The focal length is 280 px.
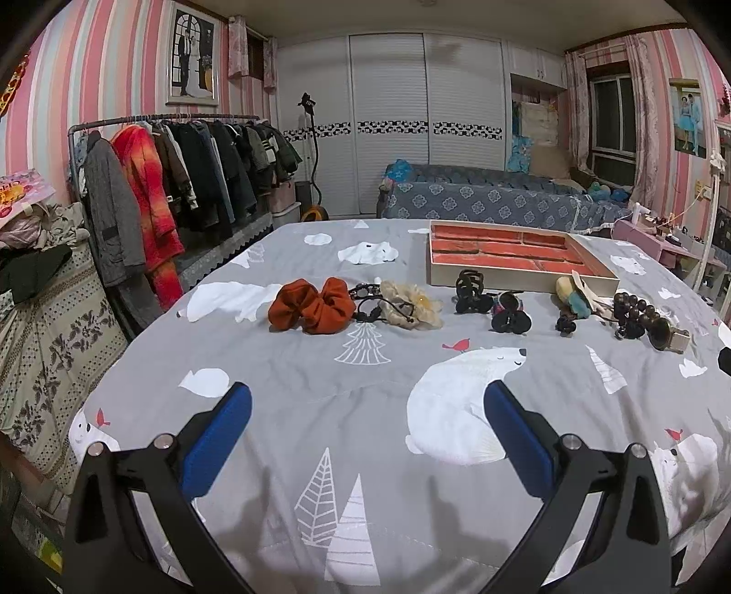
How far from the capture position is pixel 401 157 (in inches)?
125.76

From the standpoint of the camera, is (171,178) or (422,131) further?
(422,131)

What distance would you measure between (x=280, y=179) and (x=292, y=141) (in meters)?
1.273

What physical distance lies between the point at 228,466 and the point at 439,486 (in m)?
0.152

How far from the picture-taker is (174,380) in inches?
9.37

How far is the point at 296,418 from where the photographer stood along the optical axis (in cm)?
21.1

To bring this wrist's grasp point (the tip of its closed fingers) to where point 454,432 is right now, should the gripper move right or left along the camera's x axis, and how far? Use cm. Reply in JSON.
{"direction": "right", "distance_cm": 6.8}

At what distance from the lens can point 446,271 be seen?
382 mm

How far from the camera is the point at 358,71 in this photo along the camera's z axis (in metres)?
2.638

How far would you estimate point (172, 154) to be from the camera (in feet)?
3.316

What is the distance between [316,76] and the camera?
2.699 m

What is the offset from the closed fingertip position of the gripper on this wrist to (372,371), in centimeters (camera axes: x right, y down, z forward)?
(0.6, 3.2, 12.6)

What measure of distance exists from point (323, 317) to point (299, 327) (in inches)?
1.43

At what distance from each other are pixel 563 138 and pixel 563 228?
246.8 cm

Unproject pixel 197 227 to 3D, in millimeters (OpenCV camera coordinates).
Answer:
(-1108, -478, 1570)

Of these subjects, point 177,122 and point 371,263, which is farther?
point 177,122

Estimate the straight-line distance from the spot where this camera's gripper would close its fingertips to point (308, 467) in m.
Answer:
0.102

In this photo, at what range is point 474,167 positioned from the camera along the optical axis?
121.79 inches

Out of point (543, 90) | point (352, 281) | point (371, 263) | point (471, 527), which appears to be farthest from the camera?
point (543, 90)

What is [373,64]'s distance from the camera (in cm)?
257.0

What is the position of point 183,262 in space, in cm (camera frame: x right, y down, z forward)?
(-115.8, -24.2, 150.9)

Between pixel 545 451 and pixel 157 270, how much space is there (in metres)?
1.460

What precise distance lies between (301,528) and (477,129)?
383.1 centimetres

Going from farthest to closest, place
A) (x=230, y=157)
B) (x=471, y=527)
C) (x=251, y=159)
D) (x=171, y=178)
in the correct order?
(x=251, y=159)
(x=230, y=157)
(x=171, y=178)
(x=471, y=527)

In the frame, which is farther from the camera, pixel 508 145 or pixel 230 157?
pixel 508 145

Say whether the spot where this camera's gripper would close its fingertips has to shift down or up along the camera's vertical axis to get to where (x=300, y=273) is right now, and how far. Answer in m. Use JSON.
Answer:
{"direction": "up", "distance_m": 0.079}

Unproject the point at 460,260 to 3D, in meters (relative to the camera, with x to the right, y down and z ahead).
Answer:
(0.164, -0.069, 0.467)
